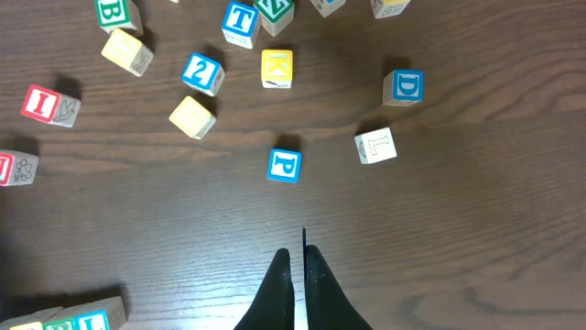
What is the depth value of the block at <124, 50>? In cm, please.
28.6
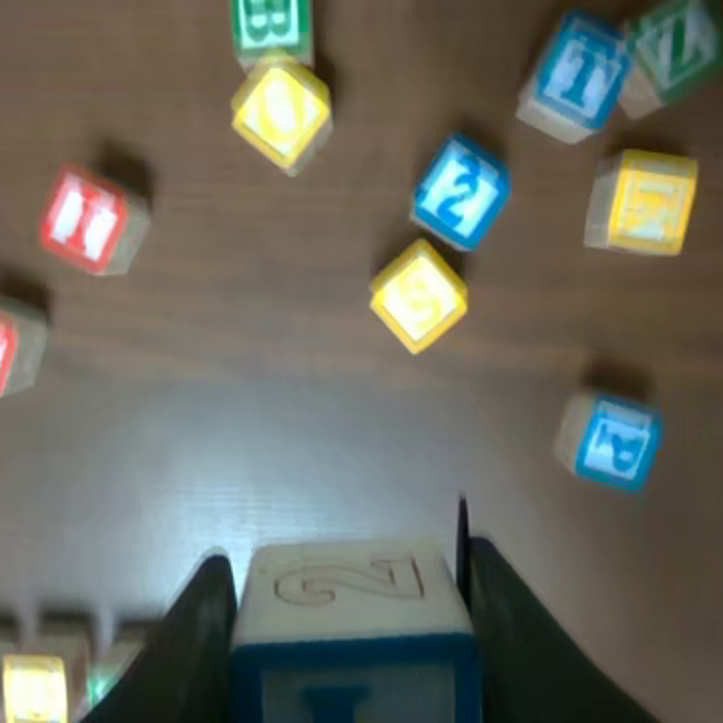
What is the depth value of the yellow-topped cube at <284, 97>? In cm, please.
25.7
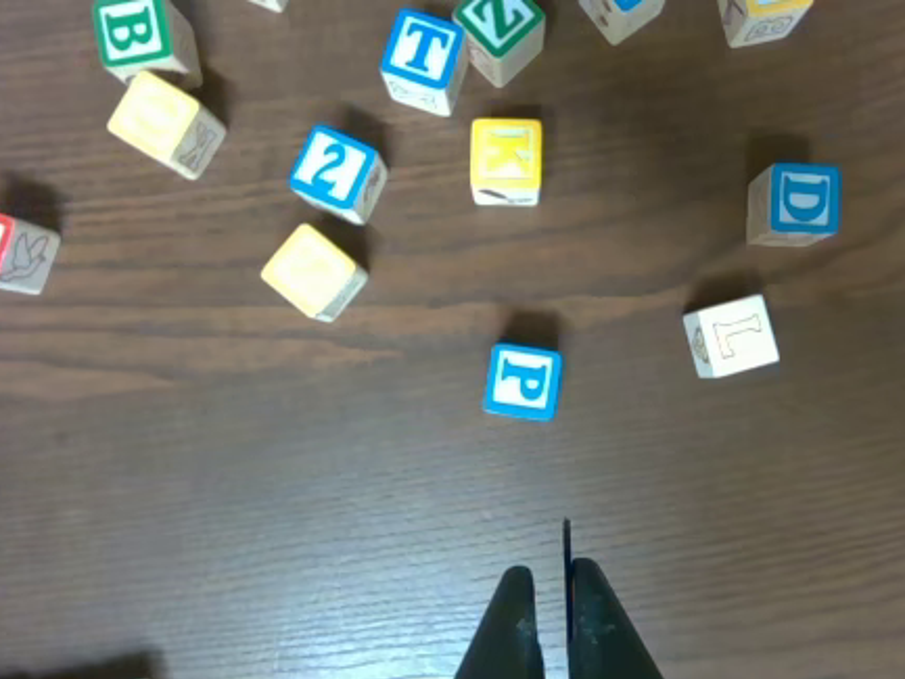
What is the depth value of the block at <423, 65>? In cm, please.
29.3
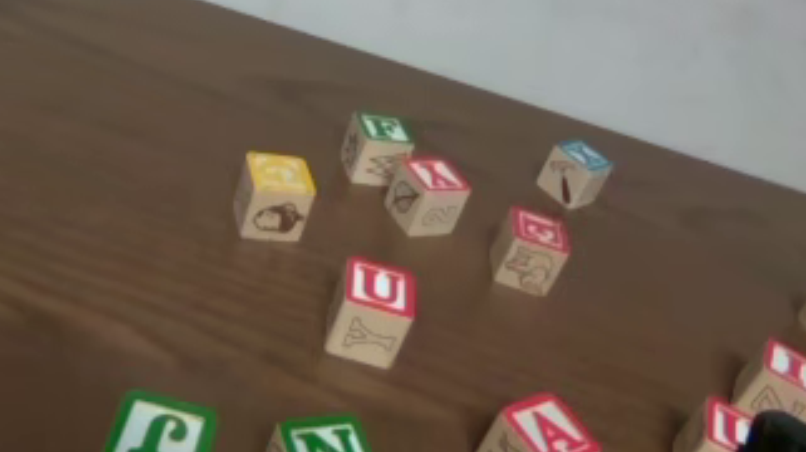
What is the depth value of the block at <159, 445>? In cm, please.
24.9
